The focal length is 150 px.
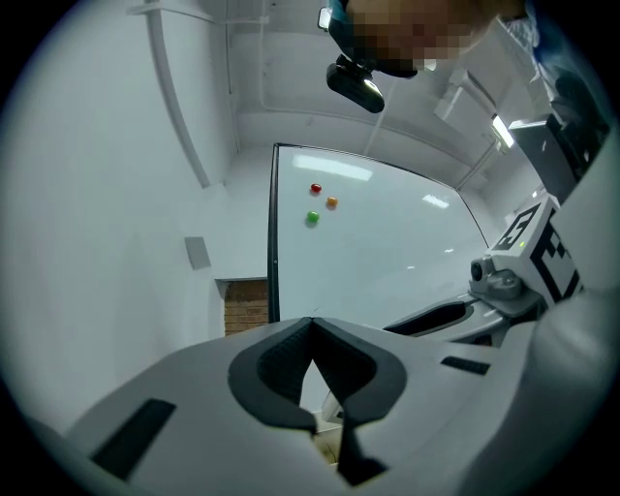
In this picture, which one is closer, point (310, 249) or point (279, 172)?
point (310, 249)

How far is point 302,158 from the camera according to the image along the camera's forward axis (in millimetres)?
445

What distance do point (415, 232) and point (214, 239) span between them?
45.15 inches

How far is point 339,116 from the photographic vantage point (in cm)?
138.3

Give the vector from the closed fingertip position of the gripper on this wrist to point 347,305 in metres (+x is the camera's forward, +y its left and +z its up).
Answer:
(0.155, -0.062, -0.057)

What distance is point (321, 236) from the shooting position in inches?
12.63

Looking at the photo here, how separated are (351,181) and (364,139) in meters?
1.854

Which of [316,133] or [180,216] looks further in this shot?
[316,133]

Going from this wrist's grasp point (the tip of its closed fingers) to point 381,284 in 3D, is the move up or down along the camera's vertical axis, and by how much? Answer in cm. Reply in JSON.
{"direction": "down", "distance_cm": 2.6}

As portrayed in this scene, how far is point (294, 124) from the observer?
1.434m

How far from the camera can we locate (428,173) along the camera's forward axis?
2.146 m

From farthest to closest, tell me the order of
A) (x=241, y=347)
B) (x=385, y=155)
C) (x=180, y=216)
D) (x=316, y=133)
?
(x=385, y=155) → (x=316, y=133) → (x=180, y=216) → (x=241, y=347)

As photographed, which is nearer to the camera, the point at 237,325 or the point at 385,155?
the point at 237,325

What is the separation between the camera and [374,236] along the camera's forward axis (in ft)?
1.150

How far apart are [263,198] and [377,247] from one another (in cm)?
117.2

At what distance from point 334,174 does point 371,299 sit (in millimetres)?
377

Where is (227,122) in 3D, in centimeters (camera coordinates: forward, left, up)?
(109.6, 85.1, 128.5)

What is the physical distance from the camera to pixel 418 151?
5.867ft

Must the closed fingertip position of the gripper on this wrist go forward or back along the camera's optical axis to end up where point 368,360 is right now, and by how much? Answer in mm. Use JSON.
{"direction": "back", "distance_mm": 59}

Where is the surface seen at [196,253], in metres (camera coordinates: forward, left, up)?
(0.817, 0.750, -0.033)

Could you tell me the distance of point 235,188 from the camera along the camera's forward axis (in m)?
1.248

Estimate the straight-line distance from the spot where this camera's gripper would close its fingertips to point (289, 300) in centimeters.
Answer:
15.3

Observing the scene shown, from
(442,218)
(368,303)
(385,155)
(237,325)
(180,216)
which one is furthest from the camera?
(385,155)

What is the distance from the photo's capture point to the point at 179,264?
709 millimetres

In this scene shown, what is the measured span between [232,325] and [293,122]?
2.131m

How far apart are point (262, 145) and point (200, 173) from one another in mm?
1076

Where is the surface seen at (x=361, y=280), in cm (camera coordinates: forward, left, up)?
(29.3, -10.7, -6.8)
